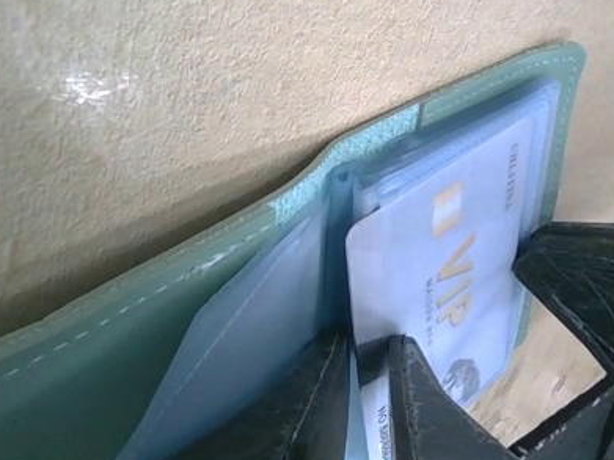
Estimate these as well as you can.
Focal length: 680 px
Prompt: Could you tell me how far apart point 555,149 and point 198,358 really are? A rough figure will do. Use a full sentence.
Response: The 3D distance between point 555,149 and point 198,358 comes to 11 cm.

Prompt: Along the camera's depth axis, how much farther is point 555,149 than point 255,255? A rough figure will do. Use a full sentence.
Response: Compared with point 255,255, point 555,149 is farther from the lens by 6 cm.

Prompt: How much distance separates the camera from point 120,302? A rough figure will do. Use a full sentence.
Response: From the lens, point 120,302 is about 10 cm away.

Prompt: Out of point 365,449 and point 198,358, which is closer in? Use a full sentence.
Response: Checking point 365,449 against point 198,358, the one with less depth is point 198,358.

Prompt: In this picture, how far from the camera is point 29,339? A rough figure will do. Use a full sentence.
Response: The camera sees point 29,339 at a depth of 10 cm.

Prompt: what depth is point 376,358 at
A rough figure will do. Use a full sentence.
Response: The camera depth at point 376,358 is 15 cm.

